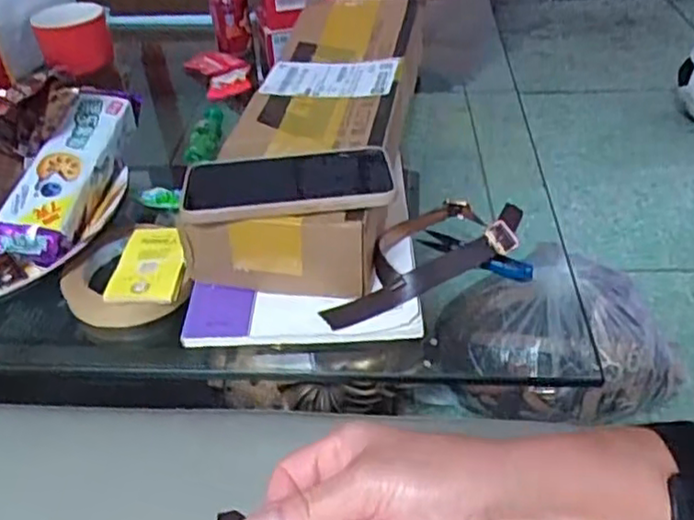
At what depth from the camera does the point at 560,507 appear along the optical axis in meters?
0.282

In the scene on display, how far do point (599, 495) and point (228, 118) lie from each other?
90.7 centimetres

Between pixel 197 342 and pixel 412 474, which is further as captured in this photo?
pixel 197 342

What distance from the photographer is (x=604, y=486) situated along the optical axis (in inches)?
11.24

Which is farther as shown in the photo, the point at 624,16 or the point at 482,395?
the point at 624,16

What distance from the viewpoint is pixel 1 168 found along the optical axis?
56.4cm

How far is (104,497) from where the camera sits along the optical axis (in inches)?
18.19

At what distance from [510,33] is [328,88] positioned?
1.907 meters

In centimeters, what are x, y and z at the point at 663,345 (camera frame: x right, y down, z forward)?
(48.6, 13.2, 104.0)

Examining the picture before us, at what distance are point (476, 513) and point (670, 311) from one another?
37.68 inches

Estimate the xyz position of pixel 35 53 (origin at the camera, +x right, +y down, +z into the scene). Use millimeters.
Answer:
(-441, -292, 927)

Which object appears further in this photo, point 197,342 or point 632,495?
point 197,342

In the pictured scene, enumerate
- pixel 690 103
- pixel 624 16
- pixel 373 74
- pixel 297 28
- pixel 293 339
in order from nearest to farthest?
pixel 293 339 → pixel 373 74 → pixel 297 28 → pixel 690 103 → pixel 624 16

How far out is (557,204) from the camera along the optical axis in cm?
144.3

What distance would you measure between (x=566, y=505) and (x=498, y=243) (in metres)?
0.267

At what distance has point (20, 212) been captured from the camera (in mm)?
545

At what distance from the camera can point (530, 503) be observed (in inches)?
11.09

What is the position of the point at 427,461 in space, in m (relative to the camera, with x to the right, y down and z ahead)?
(0.035, 0.087, 0.288)

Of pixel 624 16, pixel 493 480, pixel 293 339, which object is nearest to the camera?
pixel 493 480

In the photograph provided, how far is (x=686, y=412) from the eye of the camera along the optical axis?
966 mm

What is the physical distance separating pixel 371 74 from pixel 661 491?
0.494 metres

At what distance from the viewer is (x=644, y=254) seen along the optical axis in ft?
4.073

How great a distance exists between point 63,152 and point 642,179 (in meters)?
1.266
